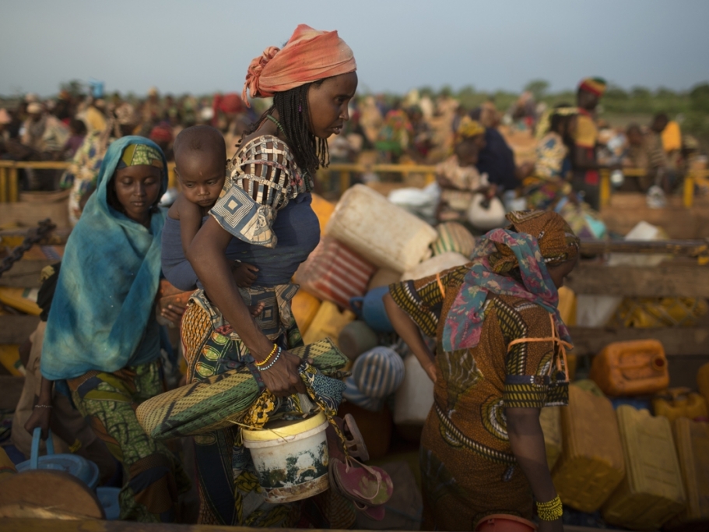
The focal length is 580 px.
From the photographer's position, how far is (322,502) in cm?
207

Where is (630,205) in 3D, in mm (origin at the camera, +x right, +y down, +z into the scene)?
(4619, -1018, 9792)

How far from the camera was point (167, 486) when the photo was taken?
235cm

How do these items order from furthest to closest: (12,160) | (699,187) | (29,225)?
(699,187) → (12,160) → (29,225)

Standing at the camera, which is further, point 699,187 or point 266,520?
point 699,187

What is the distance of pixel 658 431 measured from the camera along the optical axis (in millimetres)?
3474

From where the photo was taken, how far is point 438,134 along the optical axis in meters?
21.0

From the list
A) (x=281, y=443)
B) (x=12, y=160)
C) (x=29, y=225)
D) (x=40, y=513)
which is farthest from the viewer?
(x=12, y=160)

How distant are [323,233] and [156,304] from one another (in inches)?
76.6

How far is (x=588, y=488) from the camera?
3.25m

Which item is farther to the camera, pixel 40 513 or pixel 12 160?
pixel 12 160

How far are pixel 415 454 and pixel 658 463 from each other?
1368 millimetres

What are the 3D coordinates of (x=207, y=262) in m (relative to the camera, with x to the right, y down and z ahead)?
(-0.40, -0.01, 1.57)

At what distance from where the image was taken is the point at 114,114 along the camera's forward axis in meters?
5.27

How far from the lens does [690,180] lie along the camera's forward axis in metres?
9.46

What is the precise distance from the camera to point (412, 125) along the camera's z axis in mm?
19345

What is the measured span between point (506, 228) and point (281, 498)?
1.25 meters

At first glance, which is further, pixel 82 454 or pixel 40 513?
pixel 82 454

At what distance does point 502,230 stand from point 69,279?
6.02ft

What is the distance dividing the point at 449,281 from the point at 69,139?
10.5 metres

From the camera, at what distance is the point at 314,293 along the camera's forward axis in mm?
4090

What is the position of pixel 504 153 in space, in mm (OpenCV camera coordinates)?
(1664, -1252, 6452)

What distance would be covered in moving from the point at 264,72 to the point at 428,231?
273cm
